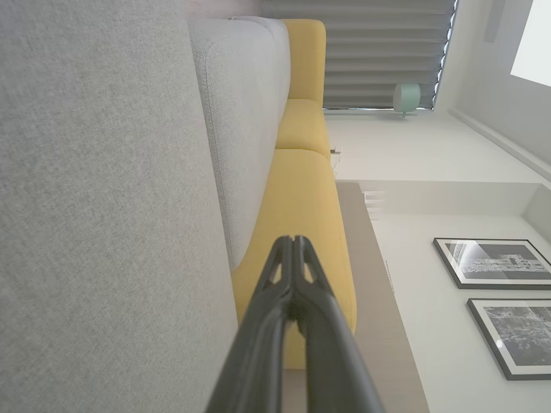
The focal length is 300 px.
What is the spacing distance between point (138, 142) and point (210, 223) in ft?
0.61

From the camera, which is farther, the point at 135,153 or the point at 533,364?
the point at 533,364

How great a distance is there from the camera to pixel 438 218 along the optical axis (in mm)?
2088

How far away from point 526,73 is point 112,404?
131.62 inches

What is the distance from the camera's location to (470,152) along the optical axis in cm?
243.4

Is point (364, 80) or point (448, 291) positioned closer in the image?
point (448, 291)

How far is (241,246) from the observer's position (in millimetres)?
781

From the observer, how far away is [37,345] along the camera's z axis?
14.1 centimetres

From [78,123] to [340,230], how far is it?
1.00 meters

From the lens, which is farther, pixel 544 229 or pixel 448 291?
pixel 544 229

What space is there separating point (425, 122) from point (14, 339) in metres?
3.71

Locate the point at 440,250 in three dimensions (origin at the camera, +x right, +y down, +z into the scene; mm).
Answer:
(1033, 278, 1779)

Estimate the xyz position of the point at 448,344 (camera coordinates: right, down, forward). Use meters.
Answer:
(0.784, 0.626, 1.254)

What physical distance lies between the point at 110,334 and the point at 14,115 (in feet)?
0.45

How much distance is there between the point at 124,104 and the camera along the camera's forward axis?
206 millimetres

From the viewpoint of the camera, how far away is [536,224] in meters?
1.90

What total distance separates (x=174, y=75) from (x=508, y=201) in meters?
2.48

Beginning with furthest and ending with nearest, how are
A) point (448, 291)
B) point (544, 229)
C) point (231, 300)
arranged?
point (544, 229) → point (448, 291) → point (231, 300)

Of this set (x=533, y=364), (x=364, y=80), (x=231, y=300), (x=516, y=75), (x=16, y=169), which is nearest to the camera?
(x=16, y=169)

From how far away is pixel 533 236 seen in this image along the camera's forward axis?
185.3cm

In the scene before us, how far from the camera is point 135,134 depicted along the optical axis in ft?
0.71

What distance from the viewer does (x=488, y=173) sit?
2074mm

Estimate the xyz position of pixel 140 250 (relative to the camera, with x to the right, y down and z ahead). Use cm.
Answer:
(-10.1, 3.3, 22.3)
